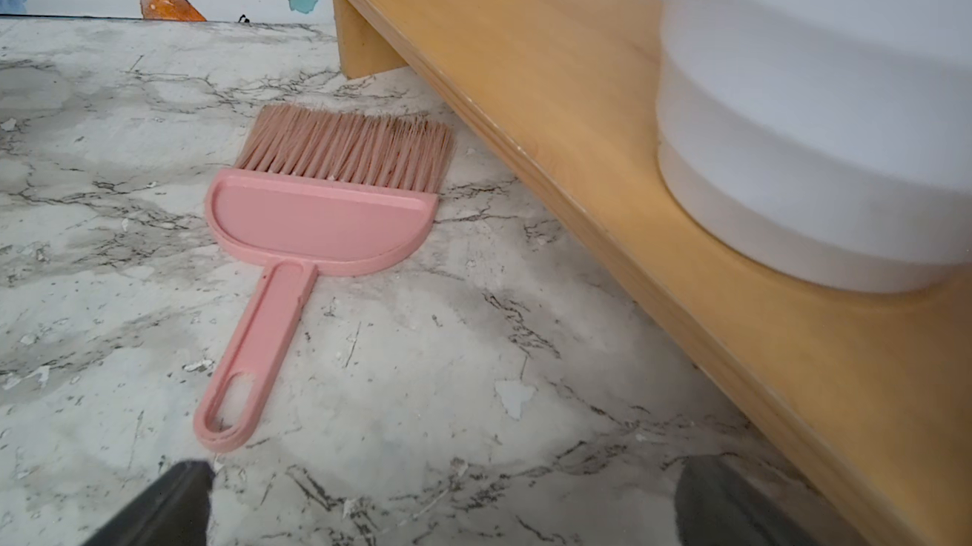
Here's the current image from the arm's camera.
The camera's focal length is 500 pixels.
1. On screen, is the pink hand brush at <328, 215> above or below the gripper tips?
above
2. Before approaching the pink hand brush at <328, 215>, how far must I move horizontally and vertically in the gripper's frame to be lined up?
5.6 cm left; 2.9 cm down
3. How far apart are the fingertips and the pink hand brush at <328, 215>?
17.7 cm
